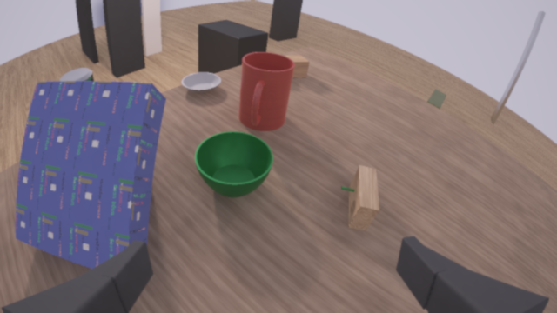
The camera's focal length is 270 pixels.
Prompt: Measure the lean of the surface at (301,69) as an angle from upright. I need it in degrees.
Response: about 0 degrees

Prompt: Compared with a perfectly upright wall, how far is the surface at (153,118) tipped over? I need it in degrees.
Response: about 0 degrees

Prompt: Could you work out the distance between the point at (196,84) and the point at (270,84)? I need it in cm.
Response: about 22.7 centimetres

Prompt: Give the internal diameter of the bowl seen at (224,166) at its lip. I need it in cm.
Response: about 9.3 centimetres

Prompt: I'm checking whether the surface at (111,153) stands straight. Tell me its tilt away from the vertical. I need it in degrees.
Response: about 49 degrees

